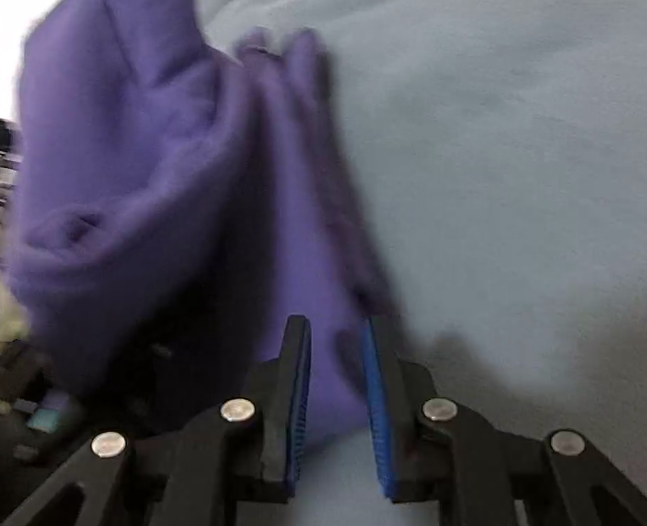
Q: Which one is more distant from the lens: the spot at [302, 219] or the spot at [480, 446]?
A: the spot at [302, 219]
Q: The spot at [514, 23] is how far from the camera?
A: 17.4 centimetres
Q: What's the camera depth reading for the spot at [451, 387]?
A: 14.3 centimetres
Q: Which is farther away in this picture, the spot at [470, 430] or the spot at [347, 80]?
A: the spot at [347, 80]
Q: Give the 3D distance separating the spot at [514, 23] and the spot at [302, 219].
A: 14.9 centimetres
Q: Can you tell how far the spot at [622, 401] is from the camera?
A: 10.5 centimetres
